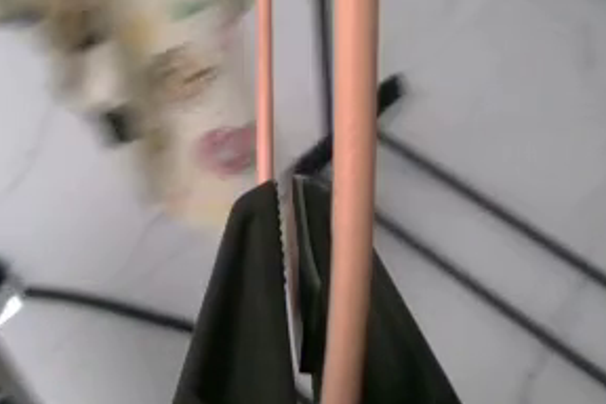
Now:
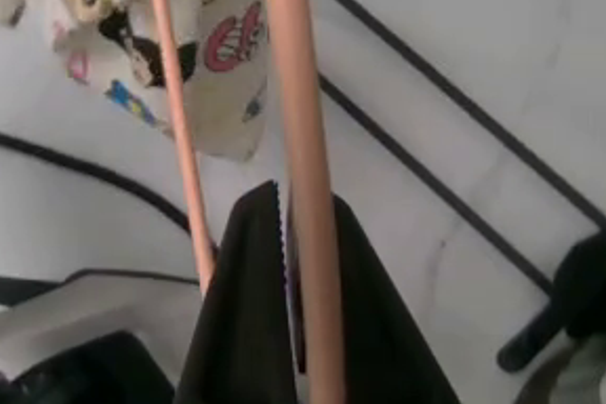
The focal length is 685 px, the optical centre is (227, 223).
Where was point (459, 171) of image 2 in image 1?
[538, 301]
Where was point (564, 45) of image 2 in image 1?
out of view
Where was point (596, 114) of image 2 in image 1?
out of view
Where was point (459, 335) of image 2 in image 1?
out of view
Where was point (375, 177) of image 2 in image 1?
[453, 313]
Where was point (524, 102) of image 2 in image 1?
[593, 229]
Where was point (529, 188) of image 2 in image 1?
out of view
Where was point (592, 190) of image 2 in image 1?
out of view
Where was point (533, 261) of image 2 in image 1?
out of view
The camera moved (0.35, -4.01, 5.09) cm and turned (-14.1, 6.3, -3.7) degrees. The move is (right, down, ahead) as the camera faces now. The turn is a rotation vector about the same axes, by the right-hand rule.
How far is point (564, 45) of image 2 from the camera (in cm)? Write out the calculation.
Same point in image 1: out of view, so can't triangulate
Depth by eye ≈ 115.8 cm
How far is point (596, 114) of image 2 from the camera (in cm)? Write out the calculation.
Same point in image 1: out of view, so can't triangulate
Depth by eye ≈ 112.1 cm
